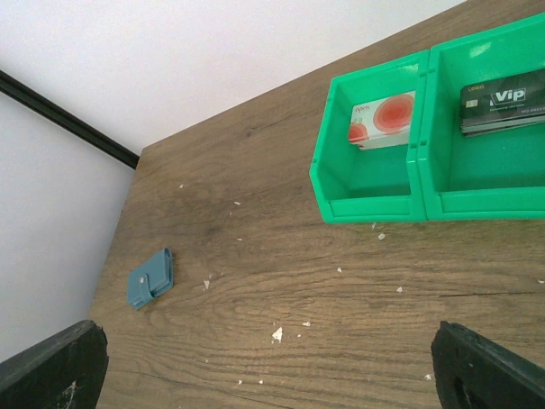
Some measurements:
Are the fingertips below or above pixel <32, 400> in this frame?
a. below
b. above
b. above
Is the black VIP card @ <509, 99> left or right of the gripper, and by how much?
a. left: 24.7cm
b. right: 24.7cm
b. right: 24.7cm
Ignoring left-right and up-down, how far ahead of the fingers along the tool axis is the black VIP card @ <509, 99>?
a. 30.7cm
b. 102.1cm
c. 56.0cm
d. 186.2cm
a. 30.7cm
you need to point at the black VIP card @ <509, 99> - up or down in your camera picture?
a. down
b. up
b. up
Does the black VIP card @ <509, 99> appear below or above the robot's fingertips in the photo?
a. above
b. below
a. above
